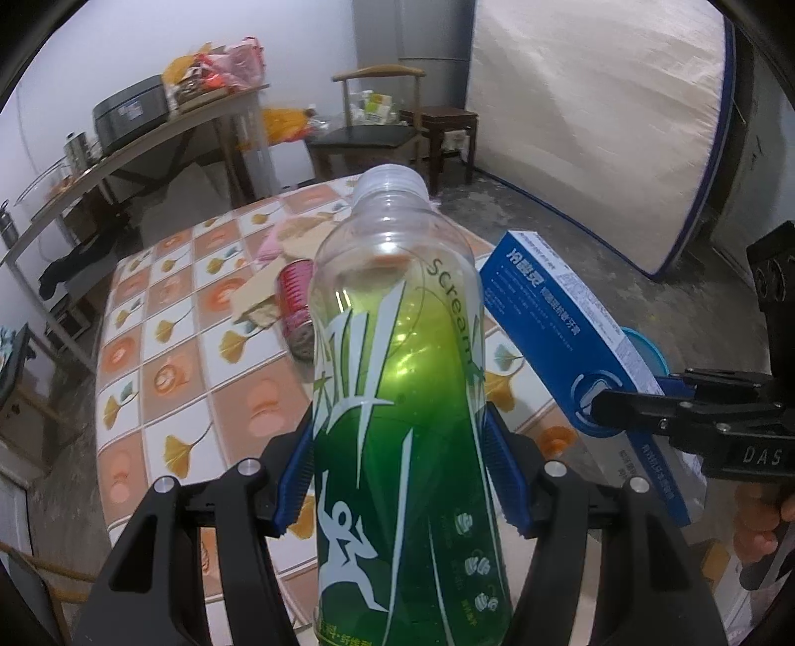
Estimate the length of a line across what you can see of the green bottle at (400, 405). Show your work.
Actual size ≈ 5.7 cm
Endpoints: (314, 407), (484, 404)
Apparent size = √((484 - 314)² + (407 - 404)²) = 170 px
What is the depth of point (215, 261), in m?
0.429
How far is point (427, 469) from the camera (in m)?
0.080
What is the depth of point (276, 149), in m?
1.455
